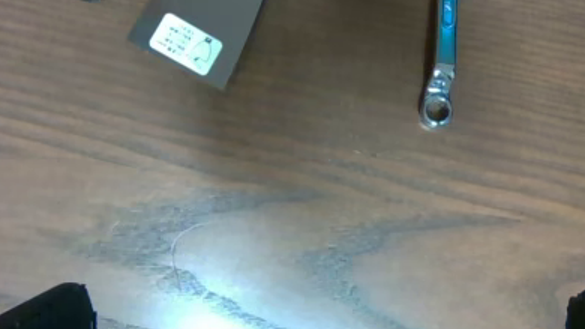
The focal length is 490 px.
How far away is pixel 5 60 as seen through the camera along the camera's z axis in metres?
0.234

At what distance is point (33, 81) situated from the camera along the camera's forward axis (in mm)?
235

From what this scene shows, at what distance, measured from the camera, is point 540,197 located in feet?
0.794

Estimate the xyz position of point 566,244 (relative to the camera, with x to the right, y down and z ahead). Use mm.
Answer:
(142, 41, 243)

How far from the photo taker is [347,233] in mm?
240

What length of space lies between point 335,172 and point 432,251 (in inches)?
2.49

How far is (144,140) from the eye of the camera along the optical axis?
0.775 ft

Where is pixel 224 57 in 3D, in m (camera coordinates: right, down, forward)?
(-0.032, -0.050, 0.231)

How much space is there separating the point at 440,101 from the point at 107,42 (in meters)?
0.162

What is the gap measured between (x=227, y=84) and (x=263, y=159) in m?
0.040

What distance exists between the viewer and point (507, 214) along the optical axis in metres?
0.242

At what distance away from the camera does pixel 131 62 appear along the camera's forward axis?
236 millimetres

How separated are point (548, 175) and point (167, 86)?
0.196m

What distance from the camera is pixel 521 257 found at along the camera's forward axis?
24.2 centimetres

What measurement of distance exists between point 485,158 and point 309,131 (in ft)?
0.297

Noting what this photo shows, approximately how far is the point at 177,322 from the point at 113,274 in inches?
1.48

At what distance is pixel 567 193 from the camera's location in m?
0.242

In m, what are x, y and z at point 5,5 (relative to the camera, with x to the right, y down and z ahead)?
(-0.133, -0.074, 0.234)
